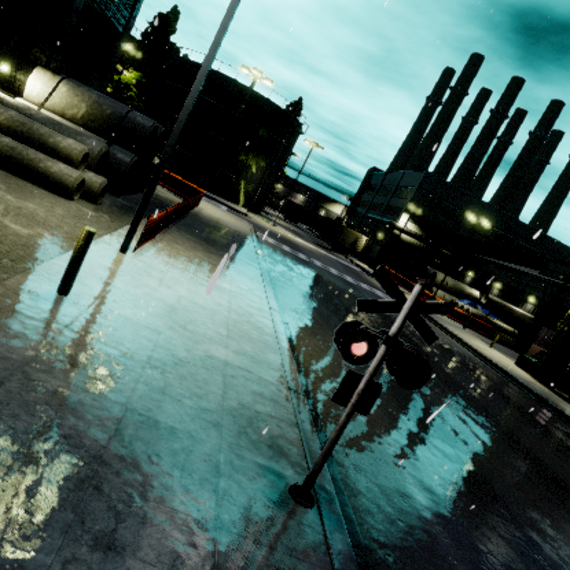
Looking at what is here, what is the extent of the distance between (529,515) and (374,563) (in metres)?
5.28

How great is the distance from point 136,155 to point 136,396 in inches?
638

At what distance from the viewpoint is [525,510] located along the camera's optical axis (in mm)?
9192

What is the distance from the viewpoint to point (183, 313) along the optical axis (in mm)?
9003

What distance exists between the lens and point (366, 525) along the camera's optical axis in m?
6.00

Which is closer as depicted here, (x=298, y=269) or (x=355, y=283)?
(x=298, y=269)

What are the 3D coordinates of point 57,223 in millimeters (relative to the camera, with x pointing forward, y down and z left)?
(10956, -1614, 5933)

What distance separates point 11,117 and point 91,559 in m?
14.7

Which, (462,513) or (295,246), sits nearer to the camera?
(462,513)

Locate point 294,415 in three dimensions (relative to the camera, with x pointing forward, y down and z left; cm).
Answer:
(727, 209, -13)

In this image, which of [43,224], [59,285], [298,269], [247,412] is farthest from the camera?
[298,269]

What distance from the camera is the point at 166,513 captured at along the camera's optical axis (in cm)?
409

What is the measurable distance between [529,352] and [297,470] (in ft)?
147

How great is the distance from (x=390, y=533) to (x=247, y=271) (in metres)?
11.5

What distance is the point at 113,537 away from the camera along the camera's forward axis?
3575mm

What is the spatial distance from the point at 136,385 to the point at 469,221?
207 feet

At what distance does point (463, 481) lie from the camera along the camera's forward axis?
29.5 ft

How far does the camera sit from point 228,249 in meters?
19.1

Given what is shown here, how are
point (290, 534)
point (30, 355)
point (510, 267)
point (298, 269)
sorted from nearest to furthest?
point (290, 534)
point (30, 355)
point (298, 269)
point (510, 267)

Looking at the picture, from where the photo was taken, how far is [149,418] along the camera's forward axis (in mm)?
5231

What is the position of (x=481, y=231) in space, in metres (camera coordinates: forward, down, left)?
(62.78, -7.63, -27.12)

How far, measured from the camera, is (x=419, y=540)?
632cm

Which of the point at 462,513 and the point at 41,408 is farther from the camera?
the point at 462,513
